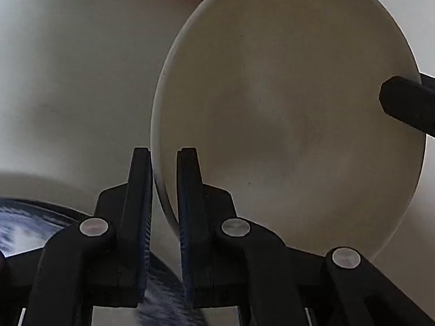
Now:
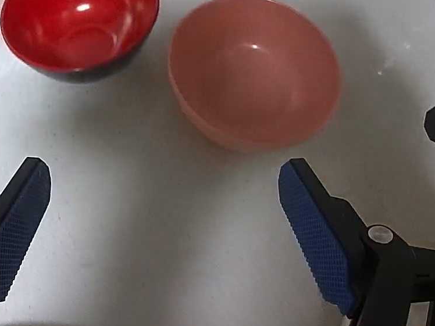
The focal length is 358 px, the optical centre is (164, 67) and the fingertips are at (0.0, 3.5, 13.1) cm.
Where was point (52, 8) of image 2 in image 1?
out of view
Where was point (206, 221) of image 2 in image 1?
[173, 62]
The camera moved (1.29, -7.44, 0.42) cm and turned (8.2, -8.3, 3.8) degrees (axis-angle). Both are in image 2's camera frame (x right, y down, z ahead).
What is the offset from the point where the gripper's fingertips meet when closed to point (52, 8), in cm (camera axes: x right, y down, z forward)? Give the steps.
Same point in image 1: out of view, so can't triangulate
Estimated depth ≈ 28.8 cm
Right of the camera ≈ -9.5 cm
Down from the camera ≈ -5.0 cm
Offset = (right, down, depth) - fingertips = (-9.5, -5.0, 28.8) - (0.0, 3.5, 13.1) = (-9.5, -8.5, 15.7) cm
Would the fingertips close on that exact spot? no
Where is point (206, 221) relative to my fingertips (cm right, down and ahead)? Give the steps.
Same point in image 1: (173, 62)
Lens distortion: too large to triangulate
Estimated depth ≈ 22.8 cm
Right of the camera ≈ 2.9 cm
Down from the camera ≈ 10.5 cm
Offset = (right, down, depth) - fingertips = (2.9, 10.5, 22.8) - (0.0, 3.5, 13.1) = (2.9, 7.0, 9.7) cm
Would the fingertips close on that exact spot? no
